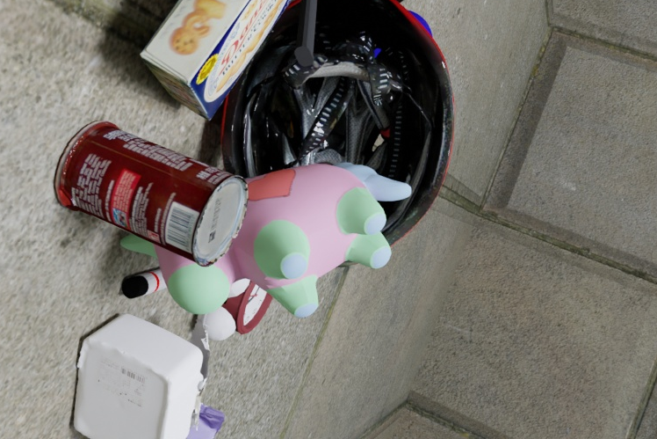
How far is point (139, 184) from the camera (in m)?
0.551
